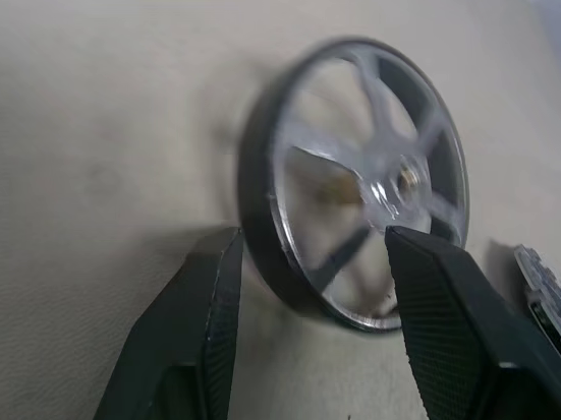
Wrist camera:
Pixel (95, 12) vs pixel (77, 306): how much deeper into the scene is the first?
Answer:
~2.6 cm
Estimate the camera's range to pixel (194, 366).
Answer:
~6.2 cm
What's the camera depth reading for pixel (67, 170)?
Answer:
~8.6 cm
At what distance from the camera does pixel (289, 262) appear?
Answer:
~9.0 cm
Pixel (20, 61) — depth?
Answer:
~8.8 cm
Please tell me the depth of pixel (14, 131) as seen from the camera.
Answer:
~8.3 cm
Can you estimate how far pixel (77, 306) is from pixel (95, 12)?
Answer:
~7.7 cm
